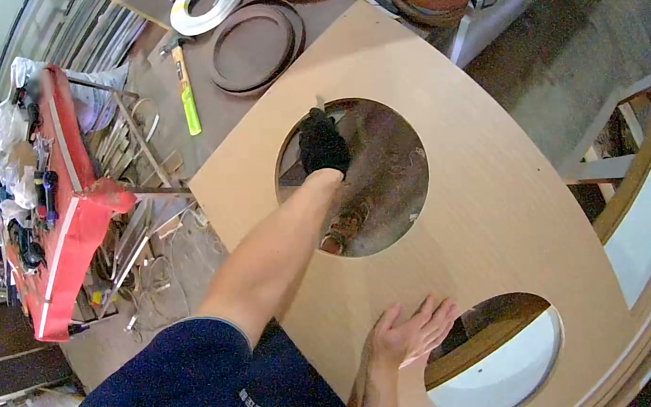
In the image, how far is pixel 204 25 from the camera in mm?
608

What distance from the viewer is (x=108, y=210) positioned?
0.926 metres

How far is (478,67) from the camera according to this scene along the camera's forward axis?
95.4 cm

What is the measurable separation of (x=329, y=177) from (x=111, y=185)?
0.902 meters

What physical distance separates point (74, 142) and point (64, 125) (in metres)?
0.124

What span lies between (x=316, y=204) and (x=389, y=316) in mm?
244

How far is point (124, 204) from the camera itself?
3.199ft

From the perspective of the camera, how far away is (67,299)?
3.538ft

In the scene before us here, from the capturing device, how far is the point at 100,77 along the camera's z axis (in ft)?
5.010

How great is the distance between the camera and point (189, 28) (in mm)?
616

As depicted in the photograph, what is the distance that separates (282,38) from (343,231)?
0.914 metres

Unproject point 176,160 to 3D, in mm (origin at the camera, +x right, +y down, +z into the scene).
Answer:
(-842, -240, 1497)

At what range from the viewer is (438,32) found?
616mm

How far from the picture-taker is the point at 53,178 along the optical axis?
0.739 m

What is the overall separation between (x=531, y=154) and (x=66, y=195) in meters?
1.374

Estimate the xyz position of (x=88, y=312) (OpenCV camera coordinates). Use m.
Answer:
(-1.712, 0.871, 1.523)

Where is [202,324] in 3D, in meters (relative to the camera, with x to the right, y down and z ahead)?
(-0.118, 0.122, 0.253)
